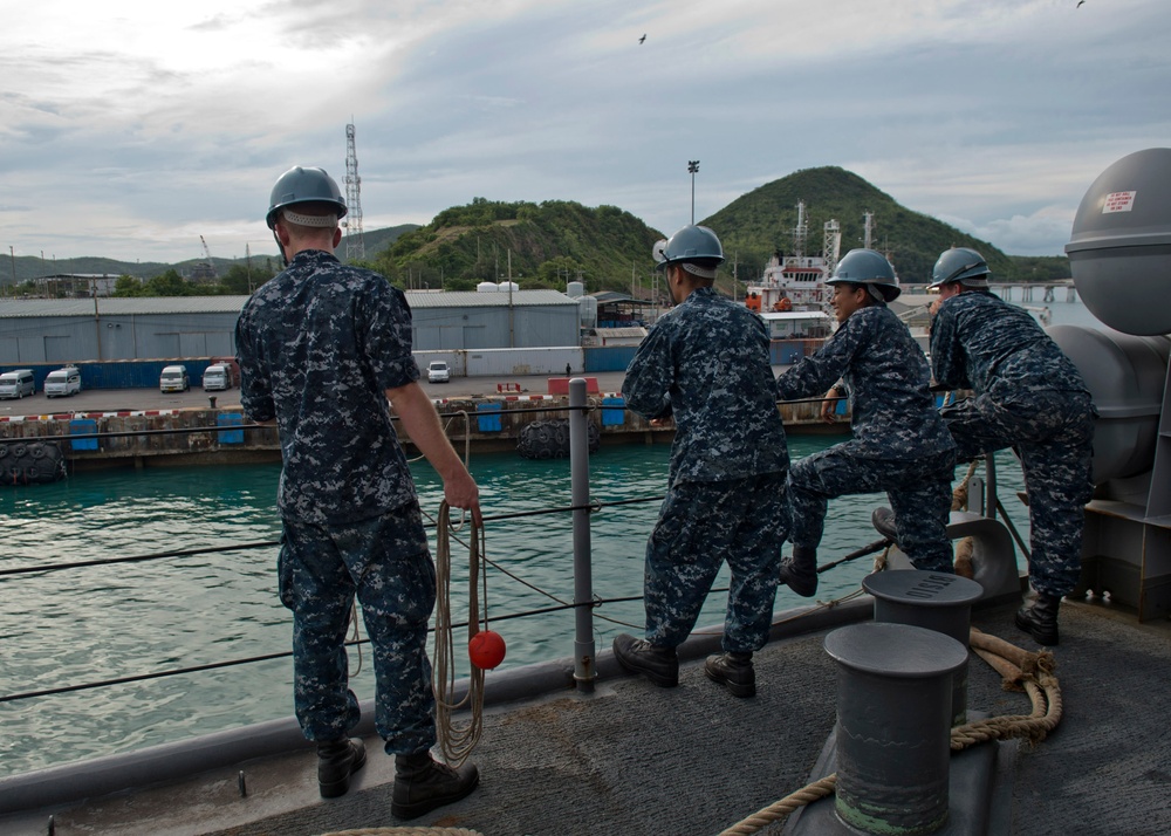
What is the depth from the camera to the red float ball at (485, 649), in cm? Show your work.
Edge pixels: (487, 629), (487, 670)
Actual span parallel to the image plane ≈ 13.2 cm
Span in pixels = 670 - 629 = 41 px
Focal length ≈ 820 px
Distance = focal length · actual span / span in pixels = 820 · 13.2 / 41 = 264.0 cm
